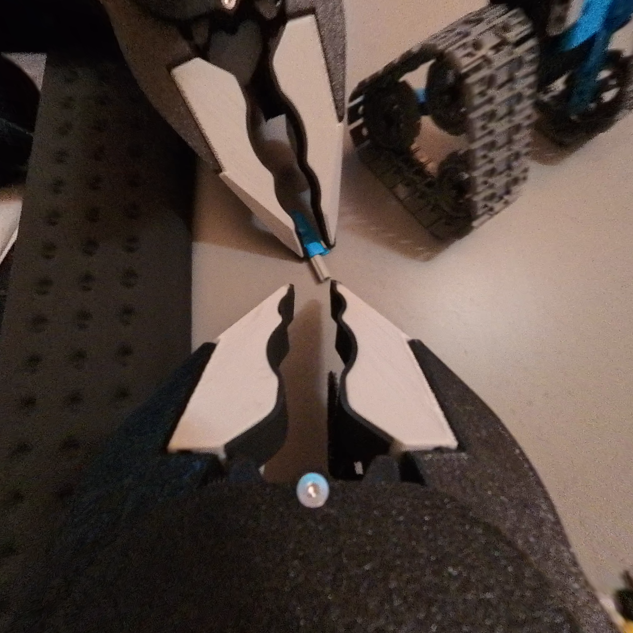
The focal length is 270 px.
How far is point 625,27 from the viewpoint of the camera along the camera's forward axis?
218 mm

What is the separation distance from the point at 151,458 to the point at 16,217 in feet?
0.916

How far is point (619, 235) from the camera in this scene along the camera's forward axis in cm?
17.9

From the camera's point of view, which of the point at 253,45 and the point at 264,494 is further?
the point at 253,45

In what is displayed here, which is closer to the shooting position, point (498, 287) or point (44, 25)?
point (498, 287)

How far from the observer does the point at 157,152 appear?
0.172 metres

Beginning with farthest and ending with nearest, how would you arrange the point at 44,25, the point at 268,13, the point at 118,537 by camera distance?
the point at 44,25, the point at 268,13, the point at 118,537

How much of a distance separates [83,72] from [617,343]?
0.384 meters

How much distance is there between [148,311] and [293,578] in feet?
0.480

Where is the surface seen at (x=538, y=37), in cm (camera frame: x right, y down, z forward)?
(10.1, -12.7, 12.4)

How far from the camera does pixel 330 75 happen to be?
4.99 inches

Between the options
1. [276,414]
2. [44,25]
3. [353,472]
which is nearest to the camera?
[276,414]

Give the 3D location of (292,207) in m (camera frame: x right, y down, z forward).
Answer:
(-0.017, -0.074, 0.185)

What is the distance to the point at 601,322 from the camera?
0.167 metres

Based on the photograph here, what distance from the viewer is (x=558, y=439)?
0.502 ft

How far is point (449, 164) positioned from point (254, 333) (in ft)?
0.469

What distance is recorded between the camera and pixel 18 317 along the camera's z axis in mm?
148

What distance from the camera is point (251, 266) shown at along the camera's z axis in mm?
176

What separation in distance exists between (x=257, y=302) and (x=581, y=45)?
8.61 inches

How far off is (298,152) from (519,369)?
0.579 feet

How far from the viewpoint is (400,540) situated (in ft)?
0.150

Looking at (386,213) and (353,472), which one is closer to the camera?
(353,472)

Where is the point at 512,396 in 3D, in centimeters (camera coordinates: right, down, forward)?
(11.2, 4.5, 15.8)
